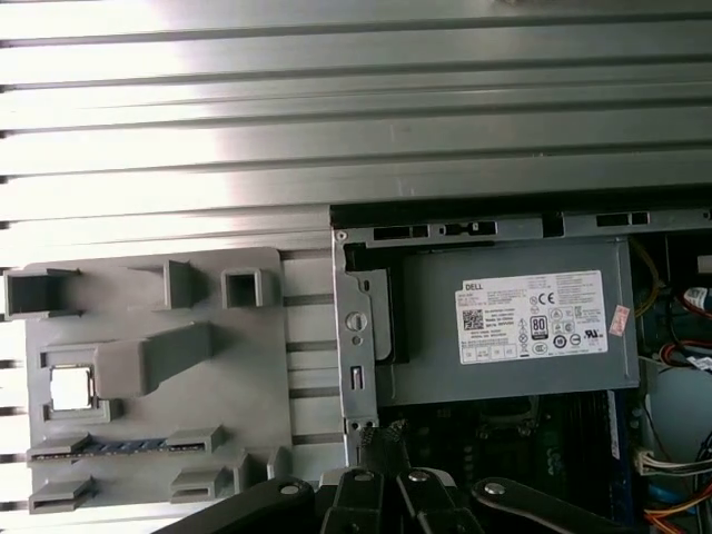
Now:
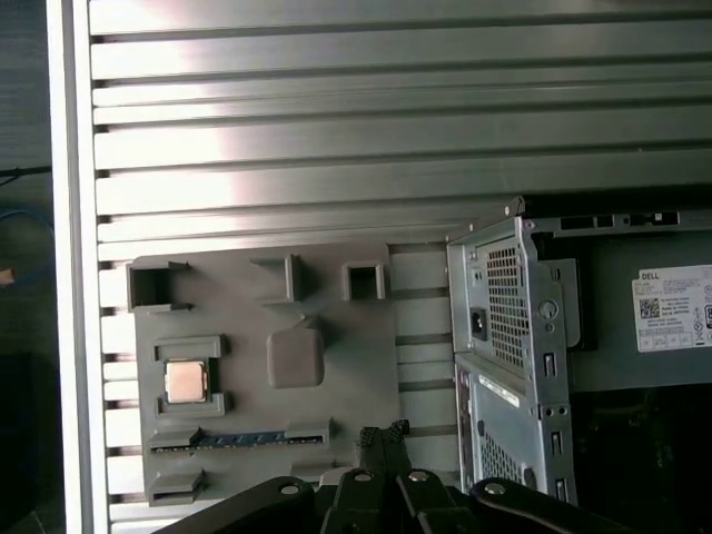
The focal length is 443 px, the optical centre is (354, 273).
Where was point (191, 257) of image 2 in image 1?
[82, 264]
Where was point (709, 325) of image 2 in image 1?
[534, 336]
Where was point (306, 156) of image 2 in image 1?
[201, 162]
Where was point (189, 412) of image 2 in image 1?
[76, 418]
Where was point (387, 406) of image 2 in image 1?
[278, 413]
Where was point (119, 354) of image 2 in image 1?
[14, 360]
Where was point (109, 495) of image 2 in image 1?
[1, 503]
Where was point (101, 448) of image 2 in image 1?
out of view
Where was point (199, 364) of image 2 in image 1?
[85, 370]
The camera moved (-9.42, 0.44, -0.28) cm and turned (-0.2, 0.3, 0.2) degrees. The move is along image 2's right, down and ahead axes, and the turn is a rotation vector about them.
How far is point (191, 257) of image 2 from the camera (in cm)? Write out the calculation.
In image 1: (82, 264)
Lens distortion: small
Without the rotation = (82, 264) rotated by (0.2, -0.3, -0.2) degrees = (79, 263)
Parallax in x = 79 - 191 = -112 px
Pixels from centre = 79 - 354 = -275 px
Depth = (focal length * move right - pixels from centre * move ahead) / parallax = (443 * (-9.42) - (-275) * (-0.28)) / (-112) = (-4173.06 - 77) / (-112) = -4250.06 / (-112) = 37.9 cm
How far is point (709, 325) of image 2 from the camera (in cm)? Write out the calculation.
In image 1: (534, 336)
Lens distortion: small
Without the rotation = (534, 336) rotated by (0.2, -0.3, -0.2) degrees = (531, 334)
Parallax in x = 531 - 709 = -178 px
Pixels from centre = 531 - 354 = 177 px
Depth = (focal length * move right - pixels from centre * move ahead) / parallax = (443 * (-9.42) - 177 * (-0.28)) / (-178) = (-4173.06 - (-49.56)) / (-178) = -4123.5 / (-178) = 23.2 cm
